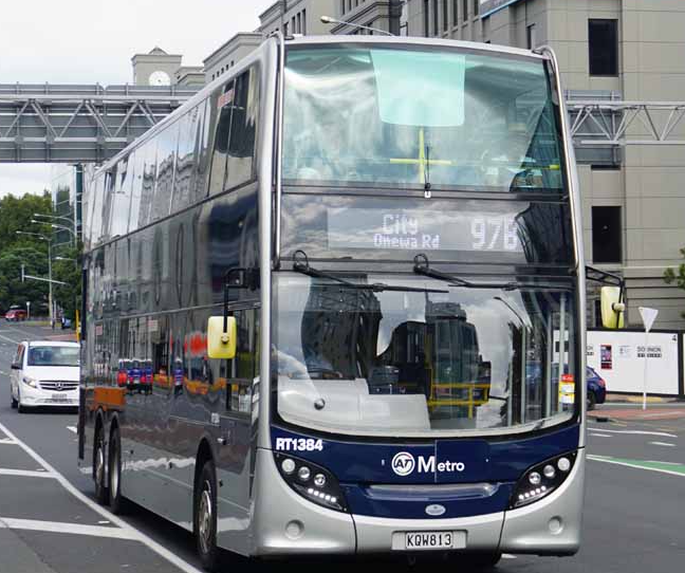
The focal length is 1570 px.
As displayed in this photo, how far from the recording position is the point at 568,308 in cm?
1100

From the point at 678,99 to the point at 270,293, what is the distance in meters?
49.4

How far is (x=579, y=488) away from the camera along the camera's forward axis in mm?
10910

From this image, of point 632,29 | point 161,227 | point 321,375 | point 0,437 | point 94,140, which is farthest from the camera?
point 632,29

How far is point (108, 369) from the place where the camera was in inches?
695

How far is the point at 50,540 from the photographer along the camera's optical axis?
14.3 metres

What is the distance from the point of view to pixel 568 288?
1101 cm

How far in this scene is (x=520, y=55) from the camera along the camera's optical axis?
11.5 metres

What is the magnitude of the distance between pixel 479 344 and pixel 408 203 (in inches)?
43.2

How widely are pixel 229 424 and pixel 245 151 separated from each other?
1.99 meters

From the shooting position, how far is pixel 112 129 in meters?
45.9

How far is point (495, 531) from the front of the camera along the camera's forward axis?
1062cm

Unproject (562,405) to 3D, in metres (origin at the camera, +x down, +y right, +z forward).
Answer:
(0.82, 1.53, 10.85)

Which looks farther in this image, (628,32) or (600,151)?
(628,32)

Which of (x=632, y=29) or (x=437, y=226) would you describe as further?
(x=632, y=29)

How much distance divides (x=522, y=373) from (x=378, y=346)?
102 centimetres

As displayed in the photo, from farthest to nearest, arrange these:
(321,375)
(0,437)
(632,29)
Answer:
(632,29) → (0,437) → (321,375)

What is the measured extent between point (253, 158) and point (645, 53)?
4912 cm

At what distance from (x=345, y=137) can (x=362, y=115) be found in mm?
224

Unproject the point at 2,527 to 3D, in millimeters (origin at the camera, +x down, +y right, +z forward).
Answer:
(2348, -3317, 15333)

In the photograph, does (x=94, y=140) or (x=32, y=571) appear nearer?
(x=32, y=571)

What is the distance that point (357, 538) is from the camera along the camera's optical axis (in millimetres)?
10413

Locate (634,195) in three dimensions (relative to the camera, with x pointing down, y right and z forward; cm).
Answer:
(-339, 1084, 5813)
